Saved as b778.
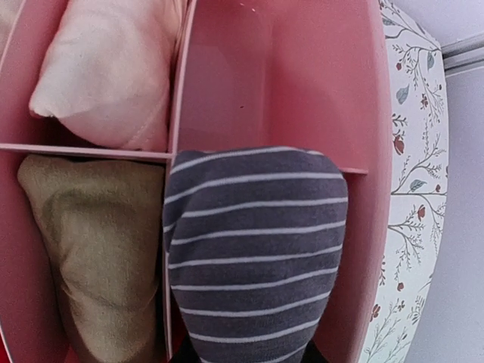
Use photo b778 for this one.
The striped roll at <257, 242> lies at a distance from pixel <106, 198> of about 5.6 centimetres.
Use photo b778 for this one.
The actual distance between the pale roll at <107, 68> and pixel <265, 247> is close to 7.3 centimetres.
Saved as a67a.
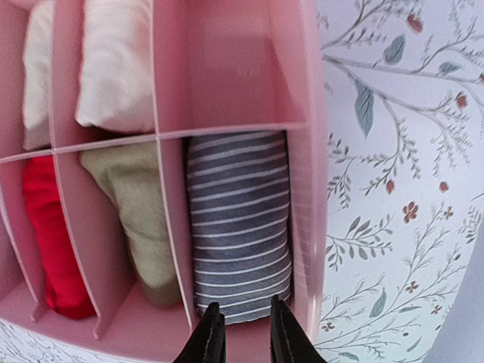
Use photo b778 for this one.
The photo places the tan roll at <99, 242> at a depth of 7.9 centimetres.
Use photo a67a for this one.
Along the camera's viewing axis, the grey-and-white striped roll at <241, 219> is 12.0 centimetres out.
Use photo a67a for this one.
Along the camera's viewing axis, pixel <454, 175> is 16.8 centimetres out.
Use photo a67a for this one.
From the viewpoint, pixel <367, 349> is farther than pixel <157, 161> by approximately 8.4 centimetres.
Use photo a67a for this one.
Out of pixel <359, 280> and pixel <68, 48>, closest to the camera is pixel <68, 48>.
